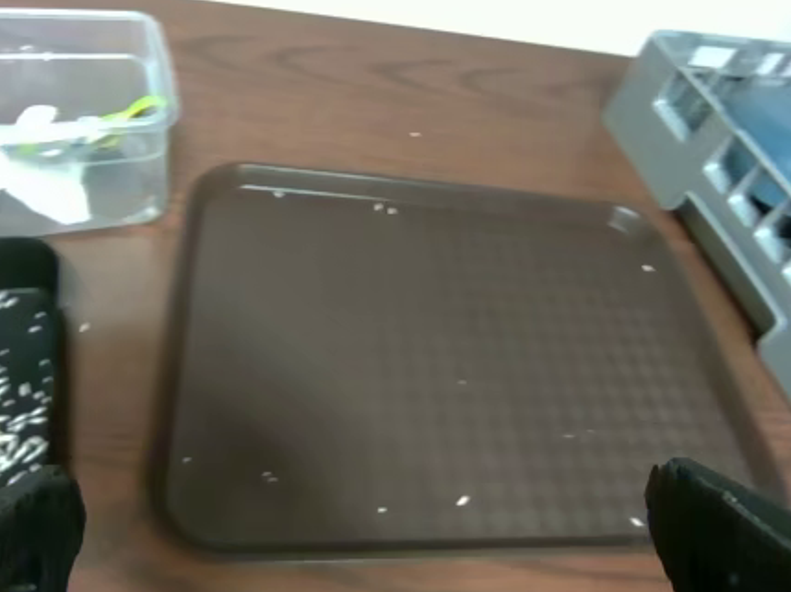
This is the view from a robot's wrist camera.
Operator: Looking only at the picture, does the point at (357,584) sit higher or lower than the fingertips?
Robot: In the picture, the point at (357,584) appears lower than the fingertips.
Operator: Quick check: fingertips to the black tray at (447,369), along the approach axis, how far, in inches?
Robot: 10.8 inches.
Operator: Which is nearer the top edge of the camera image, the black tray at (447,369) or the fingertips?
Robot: The black tray at (447,369) is nearer the top of the camera image than the fingertips.
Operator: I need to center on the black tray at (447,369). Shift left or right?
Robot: The answer is right.
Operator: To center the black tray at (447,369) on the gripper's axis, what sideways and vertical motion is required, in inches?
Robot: It's 2.1 inches right and 6.5 inches down in the gripper's frame.
